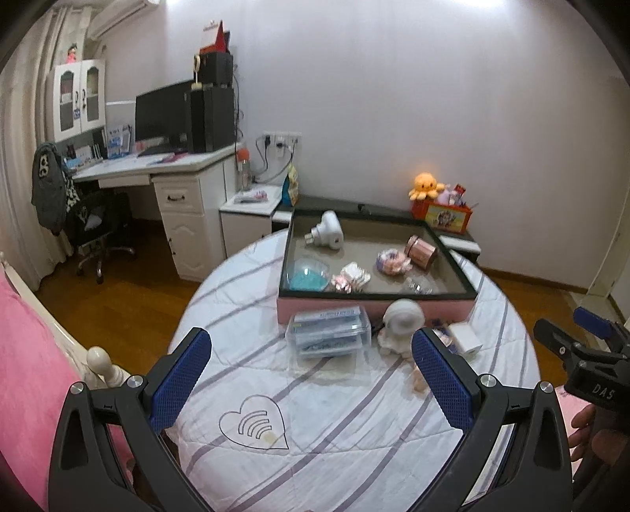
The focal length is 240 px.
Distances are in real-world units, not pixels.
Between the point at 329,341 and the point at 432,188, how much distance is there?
122.7 centimetres

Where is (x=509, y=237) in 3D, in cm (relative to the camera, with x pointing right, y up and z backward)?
(152.3, 16.7, -137.4)

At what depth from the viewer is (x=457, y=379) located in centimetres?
6.5

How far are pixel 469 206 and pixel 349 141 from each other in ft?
2.985

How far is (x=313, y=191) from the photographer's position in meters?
1.485

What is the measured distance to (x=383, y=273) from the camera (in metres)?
0.398

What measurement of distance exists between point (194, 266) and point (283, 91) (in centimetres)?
114.3

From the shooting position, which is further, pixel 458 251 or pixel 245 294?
pixel 458 251

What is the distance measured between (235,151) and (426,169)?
1145 millimetres

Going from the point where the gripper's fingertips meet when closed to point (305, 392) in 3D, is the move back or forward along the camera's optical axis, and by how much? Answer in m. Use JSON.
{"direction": "forward", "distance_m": 0.095}

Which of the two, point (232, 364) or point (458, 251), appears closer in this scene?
point (232, 364)

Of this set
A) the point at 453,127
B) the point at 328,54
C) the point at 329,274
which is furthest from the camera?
the point at 453,127

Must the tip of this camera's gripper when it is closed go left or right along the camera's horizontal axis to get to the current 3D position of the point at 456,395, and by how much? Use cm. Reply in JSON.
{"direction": "right", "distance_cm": 5.1}

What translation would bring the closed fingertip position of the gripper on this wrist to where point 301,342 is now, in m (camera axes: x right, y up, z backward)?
(-0.008, -0.055, -0.119)

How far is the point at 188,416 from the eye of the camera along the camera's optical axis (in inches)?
7.34

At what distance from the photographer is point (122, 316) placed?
1.070 m

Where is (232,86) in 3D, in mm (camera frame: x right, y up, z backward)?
(-460, 1037, -1138)

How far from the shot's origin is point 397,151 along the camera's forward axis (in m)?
1.258

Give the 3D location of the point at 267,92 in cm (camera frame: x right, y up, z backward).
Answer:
(-24.7, 97.9, -116.5)

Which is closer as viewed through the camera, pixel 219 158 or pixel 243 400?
pixel 243 400

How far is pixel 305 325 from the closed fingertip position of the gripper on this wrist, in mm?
134

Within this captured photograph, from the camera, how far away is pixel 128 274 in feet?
4.435

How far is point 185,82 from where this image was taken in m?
1.018

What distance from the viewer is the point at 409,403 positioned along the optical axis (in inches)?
8.45

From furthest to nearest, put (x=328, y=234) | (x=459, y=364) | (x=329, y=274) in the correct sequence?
(x=328, y=234) > (x=329, y=274) > (x=459, y=364)

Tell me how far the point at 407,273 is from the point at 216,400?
0.352 m

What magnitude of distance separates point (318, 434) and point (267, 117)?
1.497m
